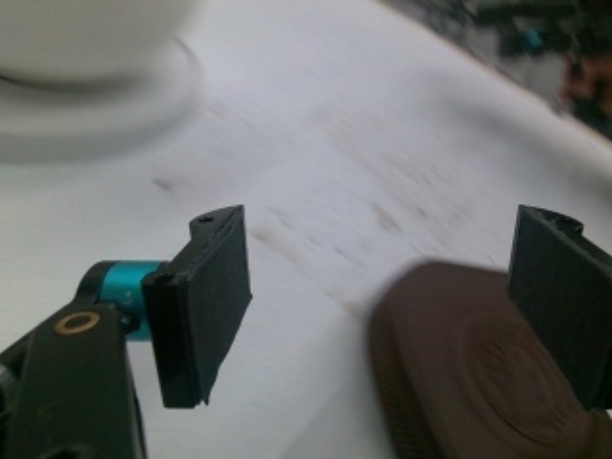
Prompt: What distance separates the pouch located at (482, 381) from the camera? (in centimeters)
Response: I'd estimate 17.1 centimeters.

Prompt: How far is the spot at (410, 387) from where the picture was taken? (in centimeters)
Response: 15.9 centimeters, roughly.

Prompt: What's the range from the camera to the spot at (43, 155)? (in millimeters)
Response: It's 183 millimeters away.

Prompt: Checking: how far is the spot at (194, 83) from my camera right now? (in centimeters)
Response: About 24.7 centimeters.

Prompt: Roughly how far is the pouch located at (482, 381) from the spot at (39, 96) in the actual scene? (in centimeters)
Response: 23.1 centimeters

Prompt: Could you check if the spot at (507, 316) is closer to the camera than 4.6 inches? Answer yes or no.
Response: No.

